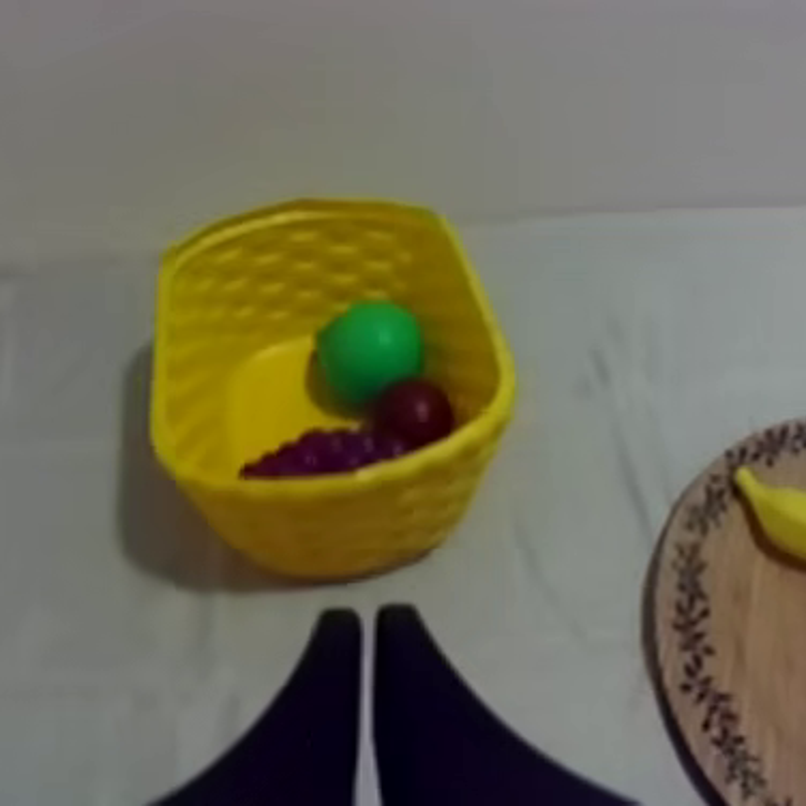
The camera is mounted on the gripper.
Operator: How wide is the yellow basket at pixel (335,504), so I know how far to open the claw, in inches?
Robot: 7.5
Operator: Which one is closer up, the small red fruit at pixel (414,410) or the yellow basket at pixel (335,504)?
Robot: yellow basket
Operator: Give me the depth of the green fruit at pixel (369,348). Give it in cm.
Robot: 52.0
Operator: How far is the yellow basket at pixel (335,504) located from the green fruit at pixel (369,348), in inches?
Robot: 6.4
